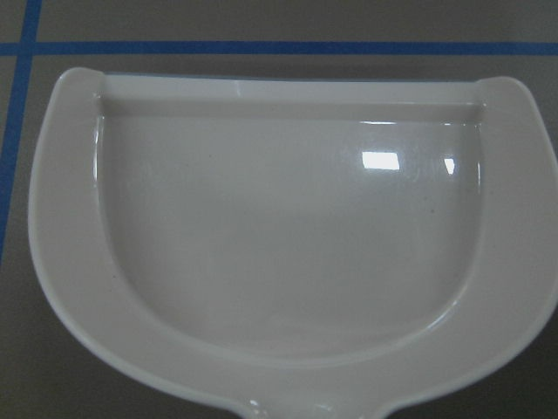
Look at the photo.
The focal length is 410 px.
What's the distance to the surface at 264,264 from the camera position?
Roughly 22.2 centimetres.
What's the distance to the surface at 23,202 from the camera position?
Roughly 23.6 centimetres.
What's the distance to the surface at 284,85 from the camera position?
Roughly 23.7 centimetres.
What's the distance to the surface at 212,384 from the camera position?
Roughly 18.0 centimetres.
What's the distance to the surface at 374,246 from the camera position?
Roughly 22.5 centimetres.
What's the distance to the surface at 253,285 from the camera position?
Roughly 21.9 centimetres.
